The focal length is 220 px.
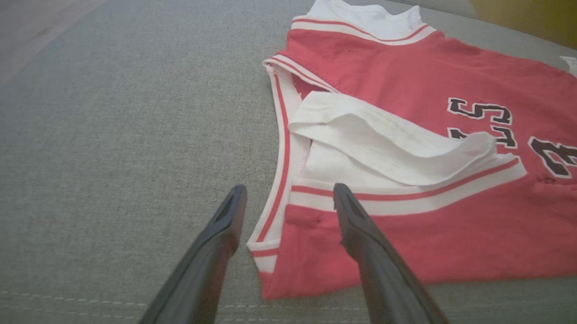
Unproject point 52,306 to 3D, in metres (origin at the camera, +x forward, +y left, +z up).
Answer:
(0.099, 0.116, -0.066)

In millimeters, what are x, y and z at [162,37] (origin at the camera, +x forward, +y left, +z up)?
(204, 120, 128)

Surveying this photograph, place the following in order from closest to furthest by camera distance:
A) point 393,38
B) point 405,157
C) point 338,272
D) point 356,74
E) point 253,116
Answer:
1. point 338,272
2. point 405,157
3. point 253,116
4. point 356,74
5. point 393,38

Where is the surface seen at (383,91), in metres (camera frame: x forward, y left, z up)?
(0.182, -0.079, 0.067)

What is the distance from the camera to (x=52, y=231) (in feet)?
0.371

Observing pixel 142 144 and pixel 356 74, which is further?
pixel 356 74

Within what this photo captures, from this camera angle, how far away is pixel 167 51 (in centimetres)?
19.2

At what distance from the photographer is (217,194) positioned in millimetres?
133

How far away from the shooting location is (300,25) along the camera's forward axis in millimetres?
207

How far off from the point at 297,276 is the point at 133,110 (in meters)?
0.156

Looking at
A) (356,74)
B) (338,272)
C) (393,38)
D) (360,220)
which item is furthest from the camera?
(393,38)

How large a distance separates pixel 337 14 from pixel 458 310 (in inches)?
11.46

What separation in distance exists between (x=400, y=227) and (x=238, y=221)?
0.094 meters

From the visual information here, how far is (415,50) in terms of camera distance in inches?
8.70

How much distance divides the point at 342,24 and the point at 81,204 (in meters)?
0.251

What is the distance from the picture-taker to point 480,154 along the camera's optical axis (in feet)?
0.405

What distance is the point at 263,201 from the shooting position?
135 mm

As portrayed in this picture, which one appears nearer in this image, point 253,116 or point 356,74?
point 253,116

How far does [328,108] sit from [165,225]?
0.125 metres

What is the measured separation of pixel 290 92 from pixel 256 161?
0.070 m

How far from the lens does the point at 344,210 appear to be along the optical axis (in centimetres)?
8.7

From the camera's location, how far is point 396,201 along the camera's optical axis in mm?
132
